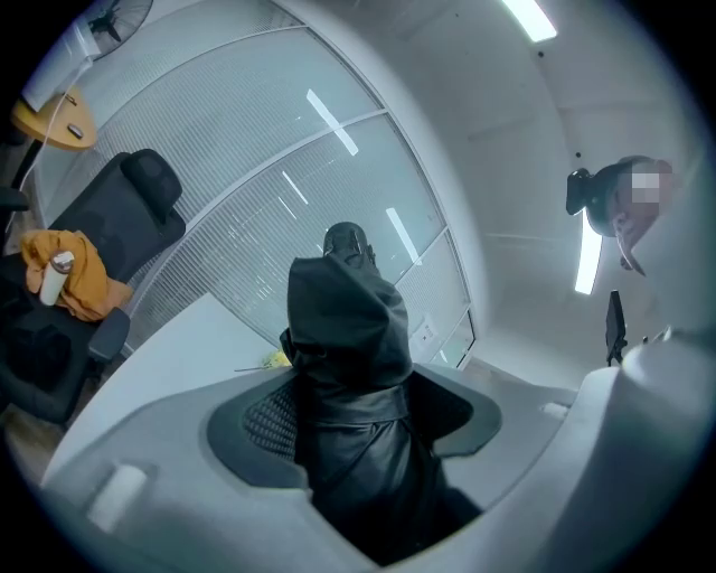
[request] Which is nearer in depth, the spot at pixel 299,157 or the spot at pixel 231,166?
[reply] The spot at pixel 231,166
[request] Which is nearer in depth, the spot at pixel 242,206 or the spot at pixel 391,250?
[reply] The spot at pixel 242,206
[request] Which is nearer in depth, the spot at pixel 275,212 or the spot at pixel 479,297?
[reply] The spot at pixel 275,212
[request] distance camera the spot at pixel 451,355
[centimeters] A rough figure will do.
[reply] Roughly 213 centimetres
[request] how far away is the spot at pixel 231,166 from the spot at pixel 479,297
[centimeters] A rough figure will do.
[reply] Roughly 288 centimetres
